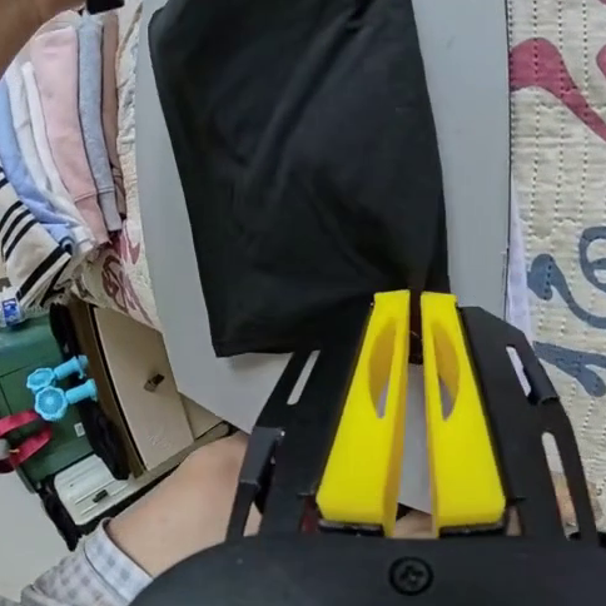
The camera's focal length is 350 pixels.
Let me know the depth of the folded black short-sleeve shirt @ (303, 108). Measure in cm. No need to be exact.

~28 centimeters

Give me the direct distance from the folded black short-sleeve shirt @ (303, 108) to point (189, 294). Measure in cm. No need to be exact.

~33 centimeters

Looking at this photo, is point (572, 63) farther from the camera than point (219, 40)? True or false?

False

